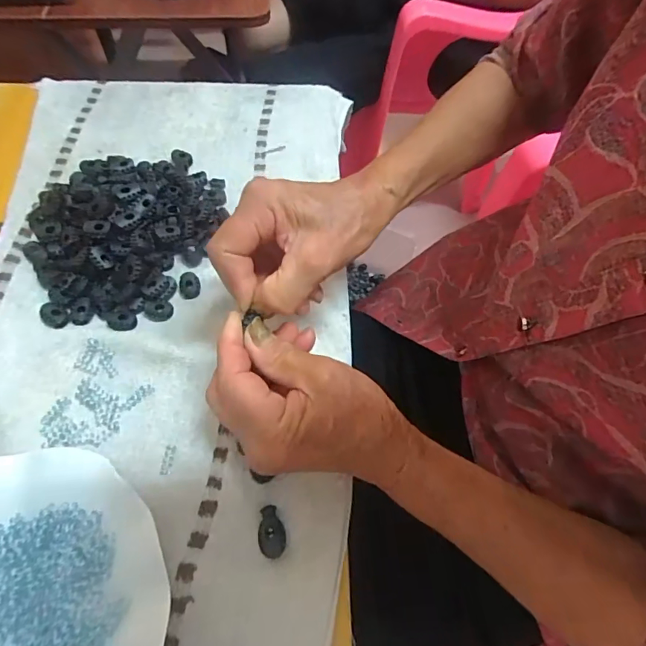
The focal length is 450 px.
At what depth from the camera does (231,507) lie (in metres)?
0.31

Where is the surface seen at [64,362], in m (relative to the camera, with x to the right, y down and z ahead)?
(-0.196, 0.026, 0.345)

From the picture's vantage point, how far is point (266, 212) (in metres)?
0.25

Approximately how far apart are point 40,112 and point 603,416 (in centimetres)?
58.8

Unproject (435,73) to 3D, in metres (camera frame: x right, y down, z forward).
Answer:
(0.196, -0.439, 0.735)

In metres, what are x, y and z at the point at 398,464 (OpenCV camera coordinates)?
(0.042, 0.076, 0.264)

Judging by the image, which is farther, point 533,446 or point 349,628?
point 533,446

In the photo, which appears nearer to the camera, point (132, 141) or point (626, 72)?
point (626, 72)

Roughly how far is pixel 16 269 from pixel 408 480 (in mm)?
341

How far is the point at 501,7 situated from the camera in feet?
2.16

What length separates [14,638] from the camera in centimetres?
26.6

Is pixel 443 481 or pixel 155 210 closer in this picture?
pixel 443 481

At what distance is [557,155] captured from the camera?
0.26 metres

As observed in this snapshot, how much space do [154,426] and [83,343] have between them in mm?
90

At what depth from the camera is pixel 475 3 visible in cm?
65.6

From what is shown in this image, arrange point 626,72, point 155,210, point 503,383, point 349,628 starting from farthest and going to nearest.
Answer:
1. point 155,210
2. point 503,383
3. point 349,628
4. point 626,72

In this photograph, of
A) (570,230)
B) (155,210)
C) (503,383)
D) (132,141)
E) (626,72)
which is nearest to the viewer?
(626,72)

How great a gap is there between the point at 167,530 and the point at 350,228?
22.1 centimetres

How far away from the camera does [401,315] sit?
0.46 meters

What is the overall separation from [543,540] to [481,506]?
42 millimetres

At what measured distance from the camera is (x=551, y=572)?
0.28 m

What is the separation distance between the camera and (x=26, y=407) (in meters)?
0.33
